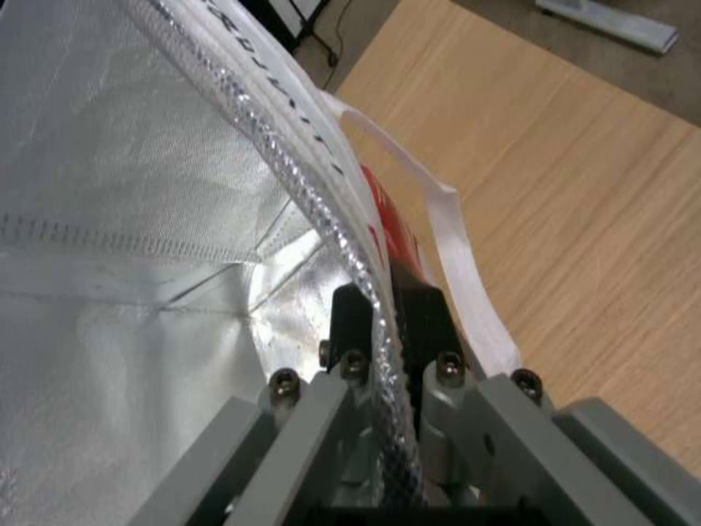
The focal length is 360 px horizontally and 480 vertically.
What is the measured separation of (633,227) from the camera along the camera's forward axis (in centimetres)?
29.1

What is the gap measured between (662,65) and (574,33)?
0.302m

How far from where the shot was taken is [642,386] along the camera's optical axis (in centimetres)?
25.7

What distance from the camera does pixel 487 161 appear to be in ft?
1.317

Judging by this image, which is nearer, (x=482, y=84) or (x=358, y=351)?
(x=358, y=351)

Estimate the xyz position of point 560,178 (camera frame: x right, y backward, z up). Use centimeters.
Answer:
(20.6, -34.3, 6.4)

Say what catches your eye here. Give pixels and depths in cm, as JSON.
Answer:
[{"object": "table", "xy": [585, 183], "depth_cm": 32.6}, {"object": "bag", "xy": [147, 218], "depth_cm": 21.0}]

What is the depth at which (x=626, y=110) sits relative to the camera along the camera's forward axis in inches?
12.73

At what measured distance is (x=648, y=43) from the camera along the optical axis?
100.4 centimetres

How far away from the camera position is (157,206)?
0.689 ft

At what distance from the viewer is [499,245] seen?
361 mm

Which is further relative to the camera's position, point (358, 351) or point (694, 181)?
point (694, 181)

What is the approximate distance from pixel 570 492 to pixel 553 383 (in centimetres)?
27.0

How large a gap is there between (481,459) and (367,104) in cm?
55.5

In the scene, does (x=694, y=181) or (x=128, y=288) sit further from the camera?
(x=694, y=181)

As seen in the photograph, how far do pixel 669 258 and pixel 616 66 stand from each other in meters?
1.085

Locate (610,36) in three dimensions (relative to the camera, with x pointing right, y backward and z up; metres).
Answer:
(0.830, -1.111, 0.547)

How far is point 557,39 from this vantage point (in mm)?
1241
